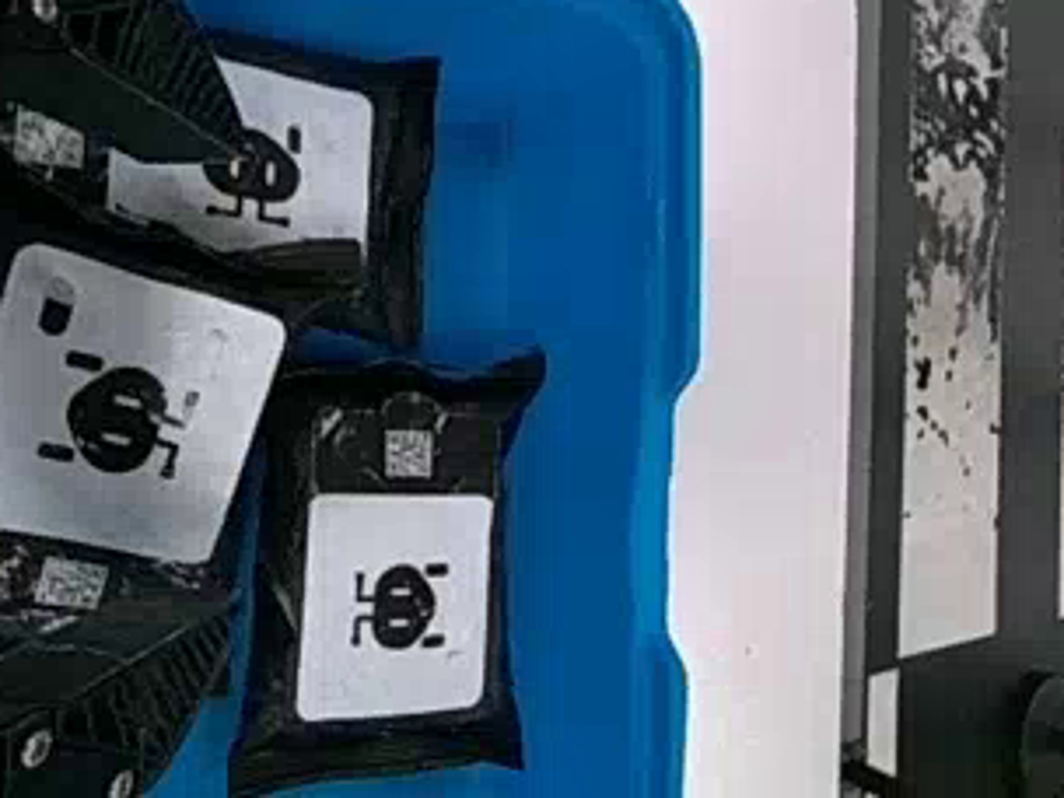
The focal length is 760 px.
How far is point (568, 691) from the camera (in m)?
0.242
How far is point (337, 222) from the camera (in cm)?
21.3
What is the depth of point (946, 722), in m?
1.754
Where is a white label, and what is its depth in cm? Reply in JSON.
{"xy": [127, 372], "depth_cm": 18.3}
